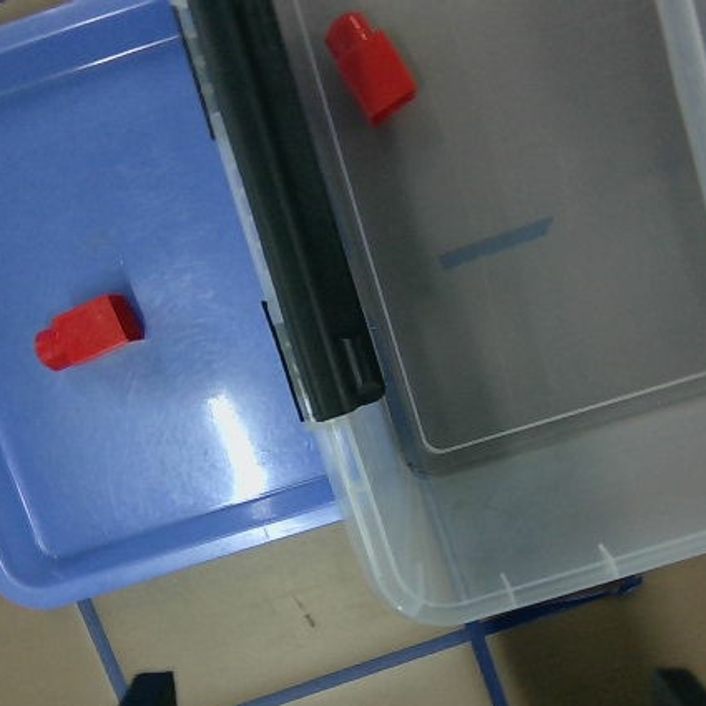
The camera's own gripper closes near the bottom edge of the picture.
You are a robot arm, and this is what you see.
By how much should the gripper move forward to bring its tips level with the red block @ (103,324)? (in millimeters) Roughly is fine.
308

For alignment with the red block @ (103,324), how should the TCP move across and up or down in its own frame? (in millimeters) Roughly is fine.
left 164, up 71

